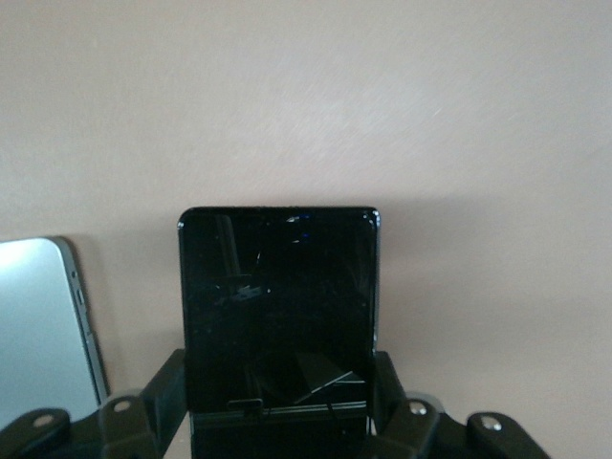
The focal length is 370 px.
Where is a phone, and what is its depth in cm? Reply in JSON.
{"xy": [279, 281], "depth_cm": 13.1}
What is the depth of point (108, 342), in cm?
20.3
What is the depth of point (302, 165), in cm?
18.4
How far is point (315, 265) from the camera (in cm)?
13.1
